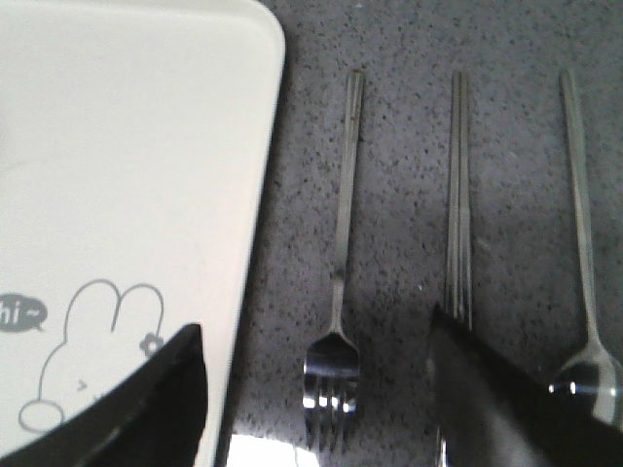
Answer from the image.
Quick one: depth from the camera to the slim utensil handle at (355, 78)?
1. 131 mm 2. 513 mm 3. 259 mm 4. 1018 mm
3
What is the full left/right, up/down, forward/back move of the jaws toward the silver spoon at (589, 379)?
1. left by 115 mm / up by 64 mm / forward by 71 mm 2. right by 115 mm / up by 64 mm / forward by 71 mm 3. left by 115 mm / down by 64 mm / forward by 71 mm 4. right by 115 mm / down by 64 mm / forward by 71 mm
4
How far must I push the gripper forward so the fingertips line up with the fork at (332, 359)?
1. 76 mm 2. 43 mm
1
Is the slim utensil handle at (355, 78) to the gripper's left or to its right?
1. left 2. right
2
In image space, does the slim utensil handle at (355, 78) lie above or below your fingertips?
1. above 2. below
1
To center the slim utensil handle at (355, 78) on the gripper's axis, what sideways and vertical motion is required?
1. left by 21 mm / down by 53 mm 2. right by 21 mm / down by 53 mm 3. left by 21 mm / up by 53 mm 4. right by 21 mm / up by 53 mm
4
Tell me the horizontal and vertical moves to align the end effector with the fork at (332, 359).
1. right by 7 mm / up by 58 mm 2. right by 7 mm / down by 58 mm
2
